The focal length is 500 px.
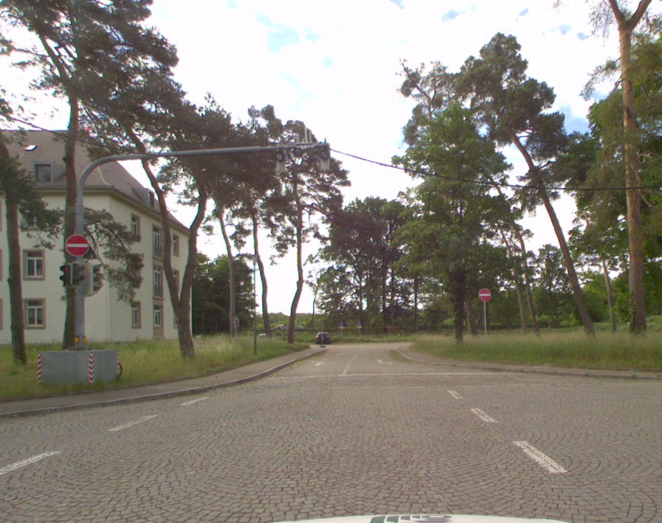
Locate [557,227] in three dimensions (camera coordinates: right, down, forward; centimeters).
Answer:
(1264, -193, 2649)

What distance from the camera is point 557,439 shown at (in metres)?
6.08

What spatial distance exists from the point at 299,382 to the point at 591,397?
27.7 feet

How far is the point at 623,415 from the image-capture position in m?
7.62

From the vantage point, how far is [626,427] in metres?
6.60

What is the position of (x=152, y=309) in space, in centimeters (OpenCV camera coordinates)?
(-1511, 431, 4598)

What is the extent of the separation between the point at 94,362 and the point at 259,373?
582 centimetres

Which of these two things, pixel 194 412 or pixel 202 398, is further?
pixel 202 398

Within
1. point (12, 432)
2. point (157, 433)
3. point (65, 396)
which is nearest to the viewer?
point (157, 433)

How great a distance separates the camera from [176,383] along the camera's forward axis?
15.9m

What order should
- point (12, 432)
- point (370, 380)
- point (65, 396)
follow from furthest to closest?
point (370, 380)
point (65, 396)
point (12, 432)

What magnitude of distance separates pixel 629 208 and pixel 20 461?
21990 millimetres

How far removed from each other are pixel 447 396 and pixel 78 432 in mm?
6976

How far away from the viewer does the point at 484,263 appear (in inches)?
1177

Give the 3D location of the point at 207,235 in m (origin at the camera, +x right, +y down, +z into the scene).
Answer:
(-11.38, -2.25, 50.85)

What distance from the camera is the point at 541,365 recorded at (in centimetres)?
1791

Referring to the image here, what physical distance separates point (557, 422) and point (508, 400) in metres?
2.75

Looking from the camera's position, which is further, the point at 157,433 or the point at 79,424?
the point at 79,424

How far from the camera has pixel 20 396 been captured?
12.8 m

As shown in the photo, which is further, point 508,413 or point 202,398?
point 202,398

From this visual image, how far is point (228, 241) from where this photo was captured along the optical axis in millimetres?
35914

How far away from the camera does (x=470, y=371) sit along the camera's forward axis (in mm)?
17747

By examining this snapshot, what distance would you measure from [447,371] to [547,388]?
6.29m
